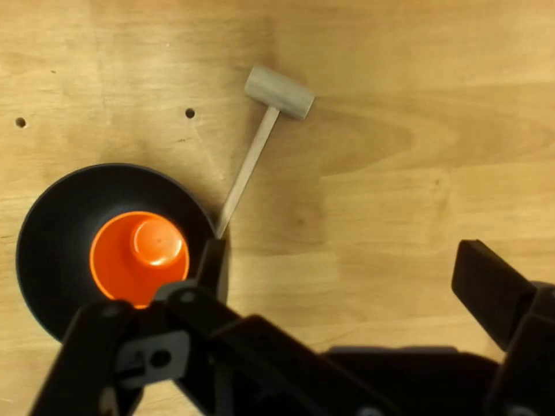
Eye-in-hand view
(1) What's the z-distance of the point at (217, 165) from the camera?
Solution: About 0.415 m.
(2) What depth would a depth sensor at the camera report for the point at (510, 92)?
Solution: About 0.424 m.
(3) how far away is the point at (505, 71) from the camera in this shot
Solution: About 0.421 m.
